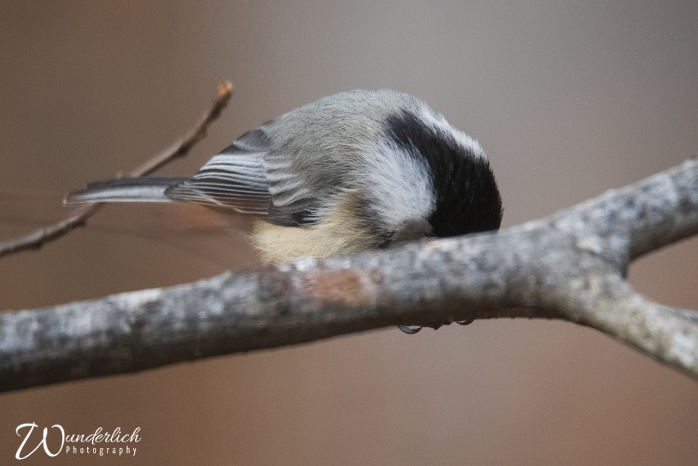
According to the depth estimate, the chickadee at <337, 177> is 9.2 inches from the camera.
